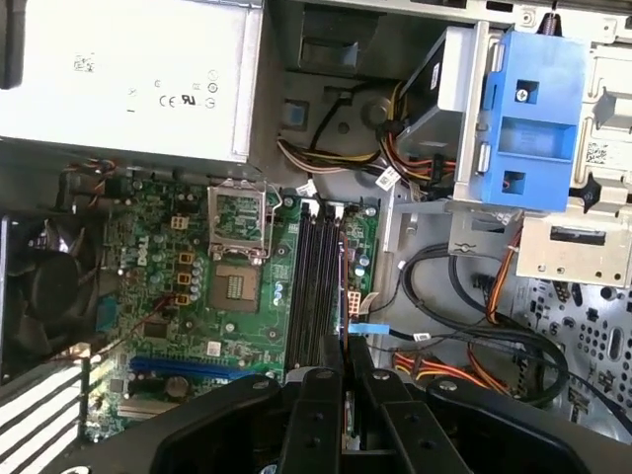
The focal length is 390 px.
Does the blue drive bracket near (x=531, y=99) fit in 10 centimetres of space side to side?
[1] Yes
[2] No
[1]
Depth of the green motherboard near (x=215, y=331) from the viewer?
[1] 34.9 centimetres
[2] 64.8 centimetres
[1]
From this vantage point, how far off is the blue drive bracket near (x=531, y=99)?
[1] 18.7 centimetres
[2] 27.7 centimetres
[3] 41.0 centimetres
[1]
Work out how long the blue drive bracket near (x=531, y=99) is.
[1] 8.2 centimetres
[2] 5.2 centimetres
[1]
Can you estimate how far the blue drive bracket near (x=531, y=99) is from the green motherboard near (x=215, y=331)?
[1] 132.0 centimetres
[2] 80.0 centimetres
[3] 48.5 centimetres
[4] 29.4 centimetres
[4]
